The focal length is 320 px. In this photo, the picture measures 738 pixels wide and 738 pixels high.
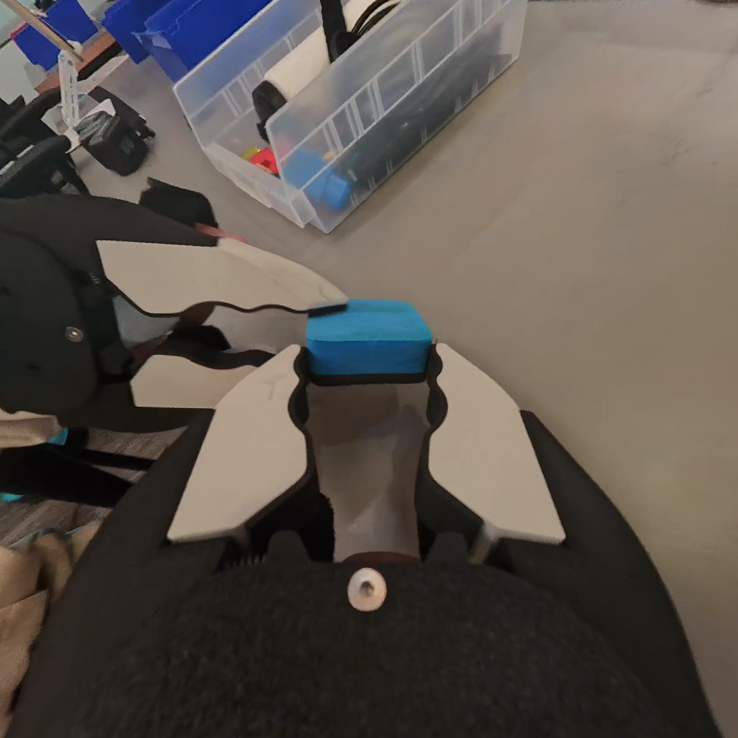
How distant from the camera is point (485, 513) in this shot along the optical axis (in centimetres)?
6.4

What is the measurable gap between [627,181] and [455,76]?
177 mm

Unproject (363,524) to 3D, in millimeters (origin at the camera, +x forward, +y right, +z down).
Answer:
(178, -3, 89)

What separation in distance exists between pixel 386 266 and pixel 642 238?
0.168 metres

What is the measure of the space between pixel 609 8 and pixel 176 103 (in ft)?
2.565

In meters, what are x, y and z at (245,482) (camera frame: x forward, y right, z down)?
(0.070, -0.027, 0.025)

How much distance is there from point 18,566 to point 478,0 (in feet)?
1.772

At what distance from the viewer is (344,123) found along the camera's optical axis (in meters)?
0.244

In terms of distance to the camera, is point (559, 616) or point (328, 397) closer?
point (559, 616)

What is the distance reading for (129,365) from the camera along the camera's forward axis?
139mm

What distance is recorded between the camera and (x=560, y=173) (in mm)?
239

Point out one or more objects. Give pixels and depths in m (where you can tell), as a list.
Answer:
- clear plastic divided storage bin (361, 118)
- thin black underside (367, 379): 0.131 m
- plain grey tabletop (585, 280): 0.197 m

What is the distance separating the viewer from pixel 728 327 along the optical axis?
0.160m

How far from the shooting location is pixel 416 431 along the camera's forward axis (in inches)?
7.56

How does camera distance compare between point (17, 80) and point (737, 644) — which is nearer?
point (737, 644)

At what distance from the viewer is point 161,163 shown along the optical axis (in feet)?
1.819

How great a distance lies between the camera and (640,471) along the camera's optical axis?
0.148m

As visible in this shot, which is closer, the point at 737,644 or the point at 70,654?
the point at 70,654
